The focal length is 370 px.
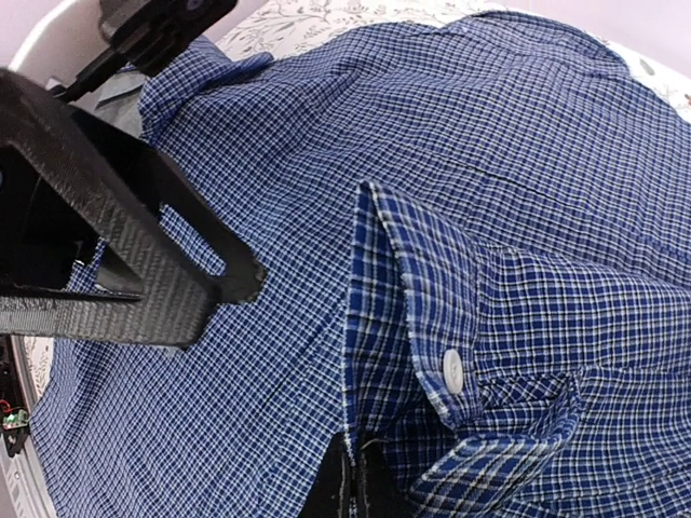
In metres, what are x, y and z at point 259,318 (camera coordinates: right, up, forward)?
(-0.063, -0.044, 0.256)

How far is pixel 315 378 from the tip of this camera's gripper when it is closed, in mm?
134

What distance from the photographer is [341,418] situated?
0.677ft

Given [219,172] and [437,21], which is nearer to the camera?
[219,172]

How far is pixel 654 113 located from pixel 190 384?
0.430m

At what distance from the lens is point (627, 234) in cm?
19.3

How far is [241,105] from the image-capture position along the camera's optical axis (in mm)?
285

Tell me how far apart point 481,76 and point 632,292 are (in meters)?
0.215

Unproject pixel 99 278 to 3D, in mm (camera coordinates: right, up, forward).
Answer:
(-111, -10, 139)

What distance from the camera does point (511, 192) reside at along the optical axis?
0.758 ft

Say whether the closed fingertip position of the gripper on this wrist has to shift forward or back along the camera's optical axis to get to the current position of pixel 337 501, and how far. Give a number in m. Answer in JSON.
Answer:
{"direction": "back", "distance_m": 0.032}

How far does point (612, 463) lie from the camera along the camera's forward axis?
14.2 cm

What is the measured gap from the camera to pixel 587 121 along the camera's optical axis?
0.228 metres

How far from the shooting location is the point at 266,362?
239 millimetres

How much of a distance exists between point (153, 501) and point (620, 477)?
1.039 feet

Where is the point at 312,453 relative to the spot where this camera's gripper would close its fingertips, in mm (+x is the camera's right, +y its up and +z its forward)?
(-23, -68, 108)

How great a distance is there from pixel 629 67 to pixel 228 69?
1.262ft

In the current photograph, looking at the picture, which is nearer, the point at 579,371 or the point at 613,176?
the point at 579,371

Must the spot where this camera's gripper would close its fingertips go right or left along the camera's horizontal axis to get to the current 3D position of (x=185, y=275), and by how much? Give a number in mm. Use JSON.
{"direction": "left", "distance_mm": 34}

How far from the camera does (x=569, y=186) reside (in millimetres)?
219

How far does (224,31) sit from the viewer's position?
19.86 inches

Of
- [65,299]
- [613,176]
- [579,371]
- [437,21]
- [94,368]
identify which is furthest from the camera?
[437,21]

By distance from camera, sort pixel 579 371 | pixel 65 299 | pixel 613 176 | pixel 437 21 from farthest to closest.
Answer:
pixel 437 21
pixel 613 176
pixel 579 371
pixel 65 299

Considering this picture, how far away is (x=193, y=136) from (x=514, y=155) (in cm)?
25.9

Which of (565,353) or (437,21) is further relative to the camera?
(437,21)

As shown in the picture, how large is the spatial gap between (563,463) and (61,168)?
23.2 cm

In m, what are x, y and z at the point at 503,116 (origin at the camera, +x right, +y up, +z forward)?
(0.120, 0.109, 0.252)
